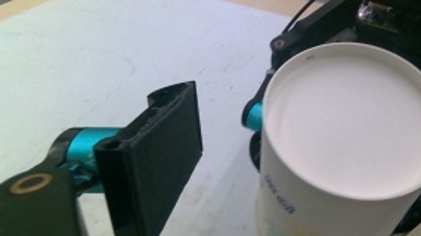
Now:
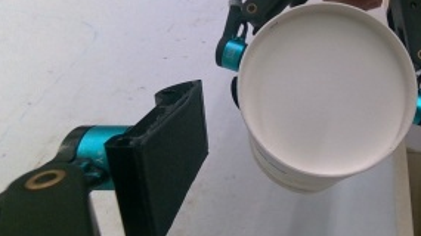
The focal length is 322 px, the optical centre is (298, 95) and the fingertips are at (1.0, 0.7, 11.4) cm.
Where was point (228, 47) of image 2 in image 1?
[254, 109]
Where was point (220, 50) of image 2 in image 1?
[247, 111]
